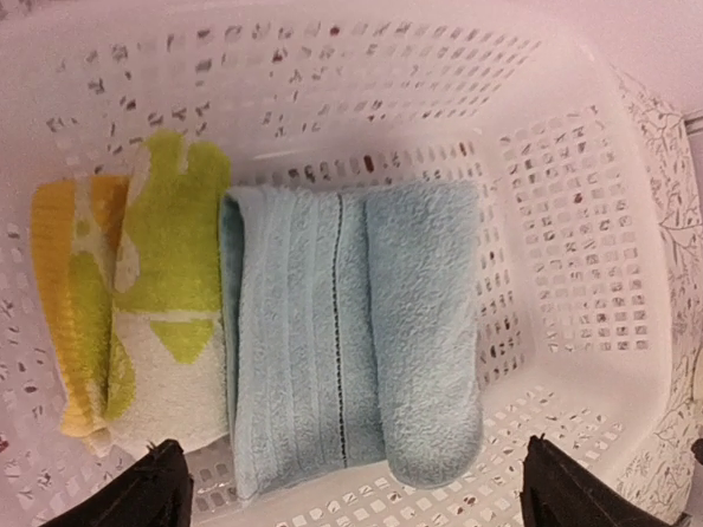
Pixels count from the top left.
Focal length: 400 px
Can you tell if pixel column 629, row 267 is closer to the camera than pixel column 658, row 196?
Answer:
yes
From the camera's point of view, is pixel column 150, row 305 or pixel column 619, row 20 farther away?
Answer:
Pixel column 619, row 20, it's more distant.
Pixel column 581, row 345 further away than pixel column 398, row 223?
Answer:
yes
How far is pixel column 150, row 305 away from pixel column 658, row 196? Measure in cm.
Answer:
Looks like 54.7 cm.
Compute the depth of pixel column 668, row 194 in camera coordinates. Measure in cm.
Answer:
Maybe 42.1 cm.
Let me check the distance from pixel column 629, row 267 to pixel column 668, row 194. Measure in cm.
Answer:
Best guess: 33.6 cm.
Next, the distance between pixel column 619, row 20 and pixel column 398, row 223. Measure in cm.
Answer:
I'd say 36.7 cm.
